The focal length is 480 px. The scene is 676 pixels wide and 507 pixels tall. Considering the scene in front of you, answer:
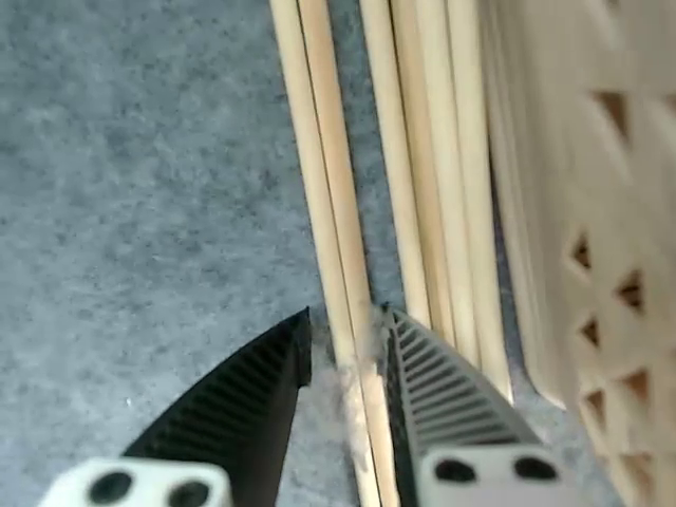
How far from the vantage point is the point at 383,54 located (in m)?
0.098

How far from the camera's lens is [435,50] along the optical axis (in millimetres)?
97

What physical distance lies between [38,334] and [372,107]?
0.103m

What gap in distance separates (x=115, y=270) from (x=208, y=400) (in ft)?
0.146

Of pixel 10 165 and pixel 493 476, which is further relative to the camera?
pixel 10 165

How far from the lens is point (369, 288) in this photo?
0.390ft

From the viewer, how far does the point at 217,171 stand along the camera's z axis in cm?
10.8

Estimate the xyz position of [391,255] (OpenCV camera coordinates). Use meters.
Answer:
(0.013, 0.001, 0.115)

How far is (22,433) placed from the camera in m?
0.136

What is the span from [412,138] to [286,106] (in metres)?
0.028

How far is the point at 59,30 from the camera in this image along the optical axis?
0.099 meters

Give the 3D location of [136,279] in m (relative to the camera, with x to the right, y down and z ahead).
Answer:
(-0.050, 0.007, 0.118)

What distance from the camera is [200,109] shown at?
103 mm

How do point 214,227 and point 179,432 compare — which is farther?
point 214,227

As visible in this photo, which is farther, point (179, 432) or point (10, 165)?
point (10, 165)

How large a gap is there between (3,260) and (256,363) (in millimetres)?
70

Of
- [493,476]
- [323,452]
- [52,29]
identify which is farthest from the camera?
[323,452]

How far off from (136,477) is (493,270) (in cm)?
8.5

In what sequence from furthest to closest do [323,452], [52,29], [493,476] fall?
[323,452] > [52,29] > [493,476]

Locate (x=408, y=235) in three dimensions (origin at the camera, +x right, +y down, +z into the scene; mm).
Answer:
(16, -4, 112)

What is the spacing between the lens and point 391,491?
0.446ft

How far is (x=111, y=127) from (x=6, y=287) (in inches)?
2.07

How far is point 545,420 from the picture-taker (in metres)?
0.127
